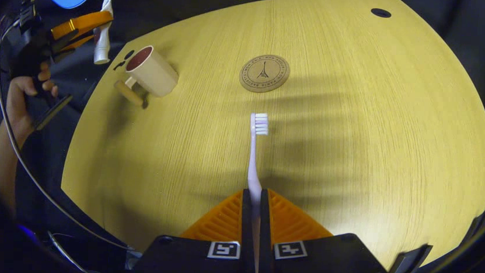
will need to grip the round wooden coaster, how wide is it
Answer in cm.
9.0 cm

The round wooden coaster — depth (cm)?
33.2 cm

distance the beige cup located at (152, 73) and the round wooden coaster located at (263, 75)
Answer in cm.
22.0 cm

